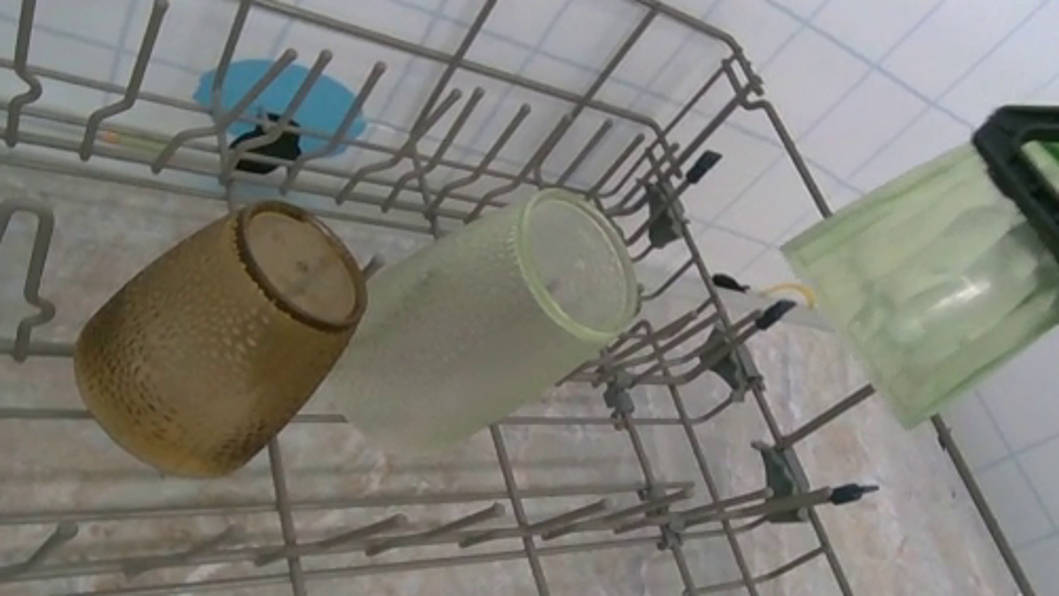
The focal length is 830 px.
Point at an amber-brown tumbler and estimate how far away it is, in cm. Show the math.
Position in the image: (203, 356)
Opposite edges: (117, 442), (329, 230)
Size in the image = sqrt((329 - 117)^2 + (442 - 230)^2) = 300 px
Actual size: about 9.8 cm
Distance = focal length * actual size / size in the image = 830 * 9.8 / 300 = 27.1 cm
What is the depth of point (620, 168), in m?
0.538
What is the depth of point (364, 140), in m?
0.476
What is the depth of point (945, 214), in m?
0.272
